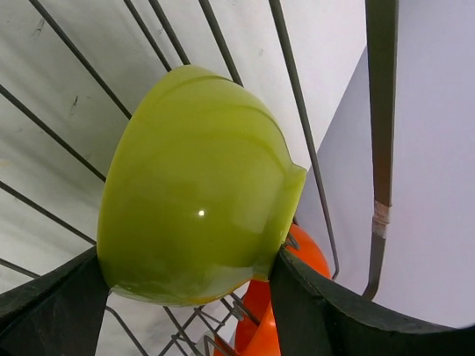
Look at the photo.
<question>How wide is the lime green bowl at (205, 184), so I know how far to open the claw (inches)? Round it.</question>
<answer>3 inches</answer>
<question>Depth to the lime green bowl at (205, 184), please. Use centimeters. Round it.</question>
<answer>11 centimeters</answer>
